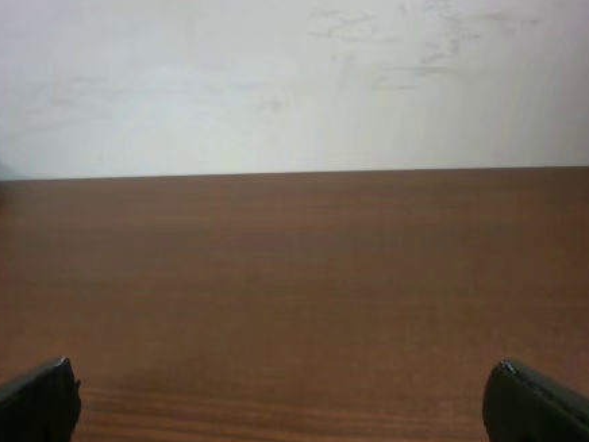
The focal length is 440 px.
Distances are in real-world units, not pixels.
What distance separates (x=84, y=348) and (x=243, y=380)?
140mm

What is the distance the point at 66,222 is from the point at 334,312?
367 millimetres

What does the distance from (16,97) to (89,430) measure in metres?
0.525

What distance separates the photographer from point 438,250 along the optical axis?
444mm

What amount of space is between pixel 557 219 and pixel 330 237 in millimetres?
250

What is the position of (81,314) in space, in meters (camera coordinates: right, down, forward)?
(-0.191, 0.083, 0.385)

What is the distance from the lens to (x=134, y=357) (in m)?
0.339

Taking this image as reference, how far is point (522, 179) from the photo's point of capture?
1.897 feet

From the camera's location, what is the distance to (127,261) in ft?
1.495

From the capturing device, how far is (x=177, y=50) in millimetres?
570

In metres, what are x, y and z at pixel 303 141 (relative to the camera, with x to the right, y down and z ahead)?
(0.012, -0.112, 0.616)

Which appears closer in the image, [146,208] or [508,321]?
[508,321]

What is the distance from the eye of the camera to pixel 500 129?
1.937 ft

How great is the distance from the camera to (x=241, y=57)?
569mm

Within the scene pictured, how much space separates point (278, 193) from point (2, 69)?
1.396 feet

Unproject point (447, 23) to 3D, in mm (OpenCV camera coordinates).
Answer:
(186, -240, 534)

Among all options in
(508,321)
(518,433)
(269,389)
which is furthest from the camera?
(508,321)

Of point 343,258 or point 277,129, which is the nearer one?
point 343,258

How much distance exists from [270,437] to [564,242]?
352mm

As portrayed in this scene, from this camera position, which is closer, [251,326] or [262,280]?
[251,326]

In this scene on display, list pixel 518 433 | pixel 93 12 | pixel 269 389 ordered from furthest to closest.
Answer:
pixel 93 12
pixel 269 389
pixel 518 433

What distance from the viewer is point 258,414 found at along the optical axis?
28.9 cm

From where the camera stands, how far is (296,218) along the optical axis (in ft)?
1.700
